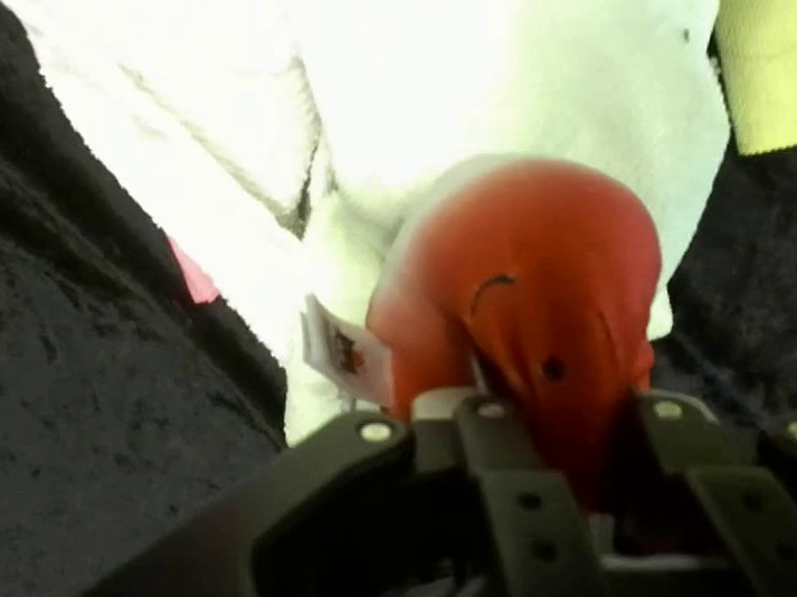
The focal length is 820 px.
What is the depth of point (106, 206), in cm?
33.7
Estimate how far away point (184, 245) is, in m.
0.302
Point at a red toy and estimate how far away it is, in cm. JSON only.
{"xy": [549, 239], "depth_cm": 14.2}
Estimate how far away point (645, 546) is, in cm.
12.7
